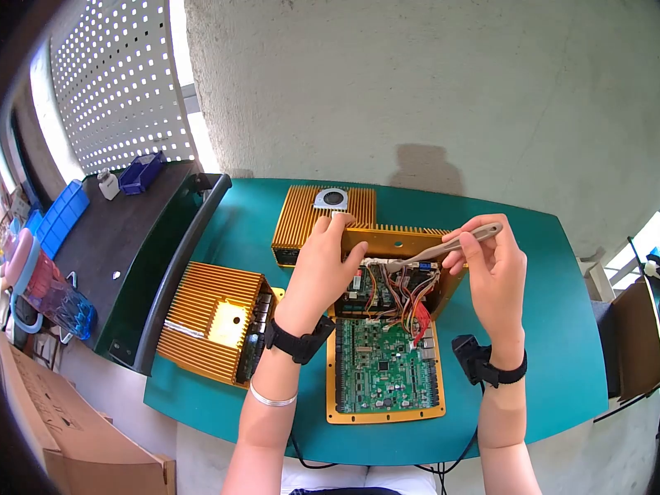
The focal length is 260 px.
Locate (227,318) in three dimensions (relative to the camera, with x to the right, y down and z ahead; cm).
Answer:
(-16.4, 10.8, 36.6)

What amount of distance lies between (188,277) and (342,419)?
0.34 metres

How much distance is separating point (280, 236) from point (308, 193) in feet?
0.37

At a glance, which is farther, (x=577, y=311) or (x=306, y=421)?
(x=577, y=311)

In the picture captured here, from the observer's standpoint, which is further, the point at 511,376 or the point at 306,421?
the point at 306,421

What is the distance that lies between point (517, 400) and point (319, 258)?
30.3cm

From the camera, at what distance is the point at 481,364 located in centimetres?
23.3

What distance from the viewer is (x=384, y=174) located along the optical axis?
601 mm

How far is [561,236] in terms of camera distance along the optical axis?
0.50 m

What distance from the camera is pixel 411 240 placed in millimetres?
334

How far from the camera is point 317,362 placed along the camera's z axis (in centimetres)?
36.6

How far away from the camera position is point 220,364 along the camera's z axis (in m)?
0.31

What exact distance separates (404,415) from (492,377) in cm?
16.2

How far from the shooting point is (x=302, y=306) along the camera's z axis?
26.0 cm

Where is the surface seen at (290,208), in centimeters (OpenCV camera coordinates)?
(-7.7, -7.6, 48.4)

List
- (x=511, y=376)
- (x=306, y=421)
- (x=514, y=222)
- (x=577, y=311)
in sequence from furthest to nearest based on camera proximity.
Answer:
(x=514, y=222)
(x=577, y=311)
(x=306, y=421)
(x=511, y=376)

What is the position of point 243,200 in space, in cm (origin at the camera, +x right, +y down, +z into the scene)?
(-22.0, -11.8, 60.7)

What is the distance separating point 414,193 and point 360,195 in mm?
208

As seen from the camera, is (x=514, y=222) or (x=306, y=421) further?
(x=514, y=222)

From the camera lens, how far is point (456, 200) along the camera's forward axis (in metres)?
0.62

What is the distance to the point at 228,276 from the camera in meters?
0.40

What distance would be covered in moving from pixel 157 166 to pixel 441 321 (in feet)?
2.40

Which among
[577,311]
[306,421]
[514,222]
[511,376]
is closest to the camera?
[511,376]
